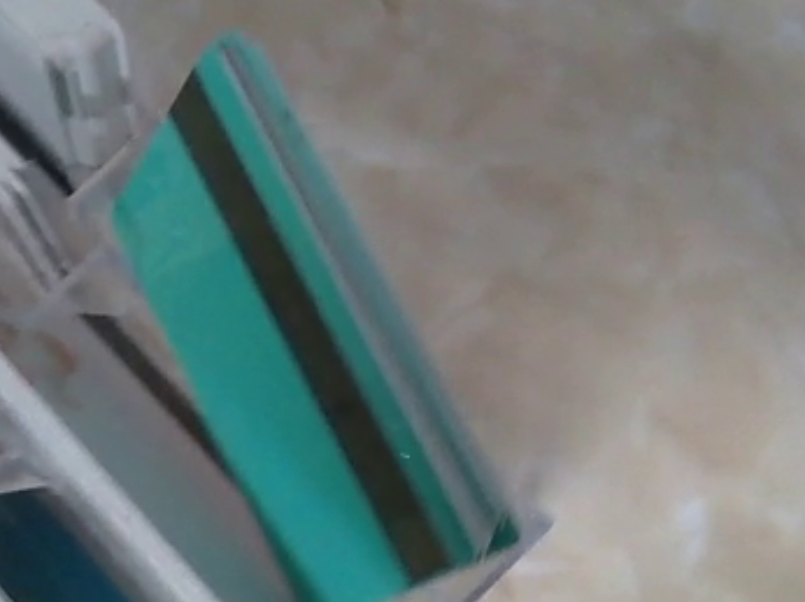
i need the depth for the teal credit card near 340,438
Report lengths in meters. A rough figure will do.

About 0.14 m

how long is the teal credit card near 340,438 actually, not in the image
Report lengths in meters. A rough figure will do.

About 0.08 m

